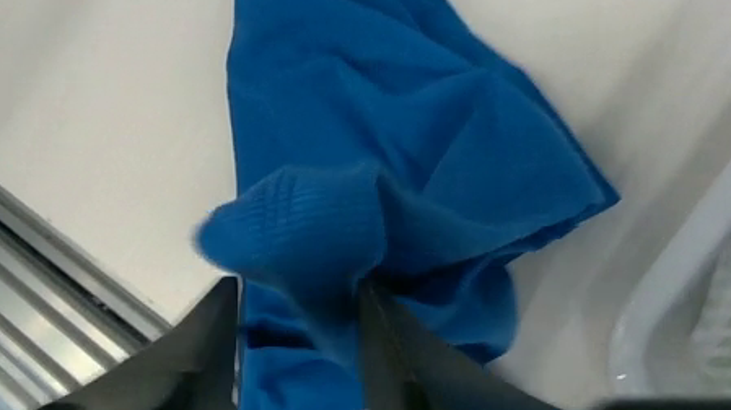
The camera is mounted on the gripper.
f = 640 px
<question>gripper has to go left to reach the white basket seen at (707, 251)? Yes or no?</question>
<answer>No.</answer>
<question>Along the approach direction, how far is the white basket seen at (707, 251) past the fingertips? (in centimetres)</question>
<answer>Approx. 5.6 cm.</answer>
